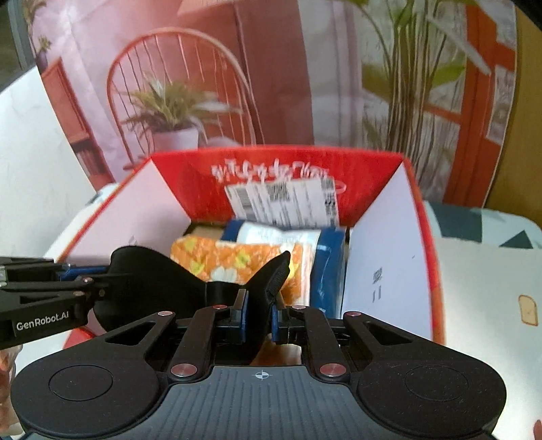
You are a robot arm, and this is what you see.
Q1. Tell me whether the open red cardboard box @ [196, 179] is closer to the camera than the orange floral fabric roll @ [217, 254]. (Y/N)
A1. N

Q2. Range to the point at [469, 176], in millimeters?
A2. 373 millimeters

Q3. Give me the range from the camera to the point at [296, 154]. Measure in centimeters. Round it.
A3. 25 centimeters

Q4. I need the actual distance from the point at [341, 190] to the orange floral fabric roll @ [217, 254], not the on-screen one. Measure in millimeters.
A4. 152 millimeters

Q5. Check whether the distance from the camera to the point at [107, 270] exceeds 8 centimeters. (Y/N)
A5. Y

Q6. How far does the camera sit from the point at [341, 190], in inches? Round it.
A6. 10 inches

